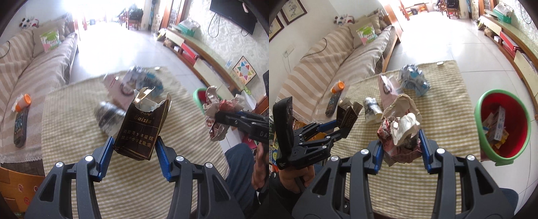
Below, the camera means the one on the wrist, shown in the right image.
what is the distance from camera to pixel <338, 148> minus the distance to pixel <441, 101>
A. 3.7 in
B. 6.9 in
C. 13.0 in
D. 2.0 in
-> D. 2.0 in
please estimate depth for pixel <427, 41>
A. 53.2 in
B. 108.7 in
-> A. 53.2 in
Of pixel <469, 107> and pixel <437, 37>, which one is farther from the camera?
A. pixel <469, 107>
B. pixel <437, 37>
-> B. pixel <437, 37>
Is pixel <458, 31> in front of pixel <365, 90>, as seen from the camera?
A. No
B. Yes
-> A. No
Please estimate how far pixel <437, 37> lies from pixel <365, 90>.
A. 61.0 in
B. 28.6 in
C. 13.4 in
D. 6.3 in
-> A. 61.0 in
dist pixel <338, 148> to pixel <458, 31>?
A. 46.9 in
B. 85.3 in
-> B. 85.3 in
